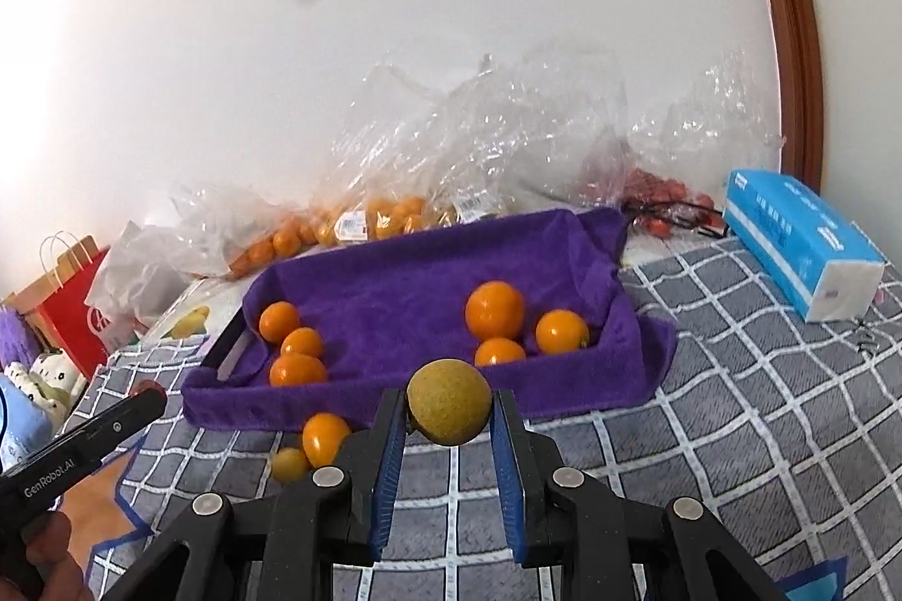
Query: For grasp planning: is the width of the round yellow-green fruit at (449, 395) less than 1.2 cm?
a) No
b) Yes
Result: a) No
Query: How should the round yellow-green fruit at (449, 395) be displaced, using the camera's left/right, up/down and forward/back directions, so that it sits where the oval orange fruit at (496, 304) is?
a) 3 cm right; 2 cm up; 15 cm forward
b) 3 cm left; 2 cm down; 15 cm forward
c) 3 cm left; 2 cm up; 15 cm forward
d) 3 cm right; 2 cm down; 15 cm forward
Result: a) 3 cm right; 2 cm up; 15 cm forward
